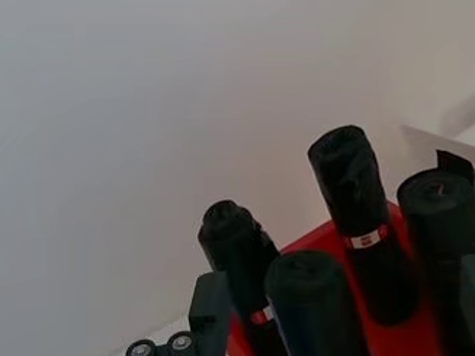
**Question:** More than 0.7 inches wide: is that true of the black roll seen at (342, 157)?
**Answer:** Yes.

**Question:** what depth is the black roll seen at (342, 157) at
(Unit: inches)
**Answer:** 15.3 inches or so.

